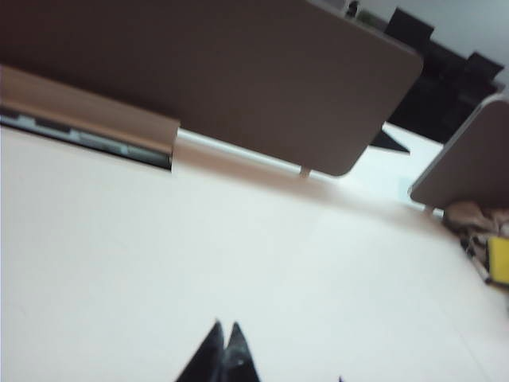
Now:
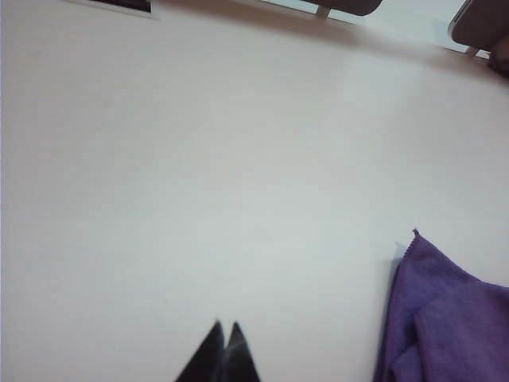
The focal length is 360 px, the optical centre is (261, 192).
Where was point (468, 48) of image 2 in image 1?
[424, 206]
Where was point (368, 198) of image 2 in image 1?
[313, 346]
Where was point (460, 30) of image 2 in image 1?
[418, 192]
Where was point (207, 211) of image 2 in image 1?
[185, 349]
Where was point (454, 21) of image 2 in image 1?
[413, 185]
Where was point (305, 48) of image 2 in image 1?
[285, 204]
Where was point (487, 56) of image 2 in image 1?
[441, 214]
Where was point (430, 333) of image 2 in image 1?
out of view
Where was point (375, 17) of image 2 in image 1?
[348, 177]
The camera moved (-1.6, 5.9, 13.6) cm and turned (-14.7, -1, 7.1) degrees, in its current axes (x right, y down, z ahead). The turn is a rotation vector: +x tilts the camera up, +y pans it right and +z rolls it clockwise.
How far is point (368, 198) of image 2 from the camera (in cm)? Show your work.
In image 1: (313, 346)
Lens distortion: small
With the camera's turn undone = (313, 346) rotated by (14.7, 1, -7.1) degrees = (328, 239)
Disparity in y = 239 - 198 = 41 px
Pixels from centre = 239 - 192 = 47 px
Depth = (focal length * move down - pixels from centre * move ahead) / disparity = (360 * 5.9 - 47 * 13.6) / 41 = (2124 - 639.2) / 41 = 1484.8 / 41 = 36.2 cm
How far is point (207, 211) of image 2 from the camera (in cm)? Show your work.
In image 1: (185, 349)
Lens distortion: small
With the camera's turn undone = (185, 349) rotated by (14.7, 1, -7.1) degrees = (210, 255)
Disparity in y = 255 - 211 = 44 px
Pixels from centre = 255 - 192 = 63 px
Depth = (focal length * move down - pixels from centre * move ahead) / disparity = (360 * 5.9 - 63 * 13.6) / 44 = (2124 - 856.8) / 44 = 1267.2 / 44 = 28.8 cm
